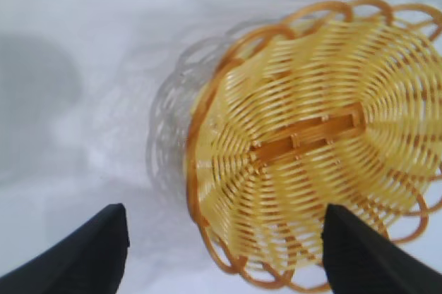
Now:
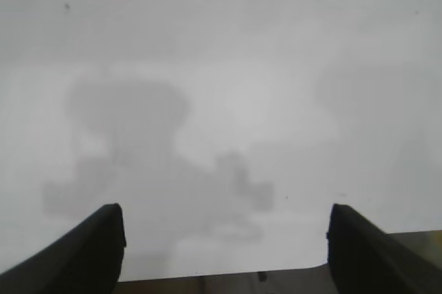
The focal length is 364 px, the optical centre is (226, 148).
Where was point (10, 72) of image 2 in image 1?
out of view
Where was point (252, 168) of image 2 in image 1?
out of view
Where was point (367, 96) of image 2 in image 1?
out of view
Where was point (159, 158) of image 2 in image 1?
out of view
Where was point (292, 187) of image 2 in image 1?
out of view
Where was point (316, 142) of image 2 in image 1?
out of view
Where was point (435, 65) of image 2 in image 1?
out of view
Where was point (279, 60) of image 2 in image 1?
out of view
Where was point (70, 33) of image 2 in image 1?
out of view
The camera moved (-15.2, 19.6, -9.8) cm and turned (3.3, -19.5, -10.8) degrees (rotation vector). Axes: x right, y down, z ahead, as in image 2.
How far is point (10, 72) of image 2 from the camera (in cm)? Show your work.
Same point in image 1: out of view, so can't triangulate
Depth by eye ≈ 26.2 cm
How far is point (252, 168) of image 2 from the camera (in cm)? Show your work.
Same point in image 1: out of view, so can't triangulate
Depth by eye ≈ 28.3 cm
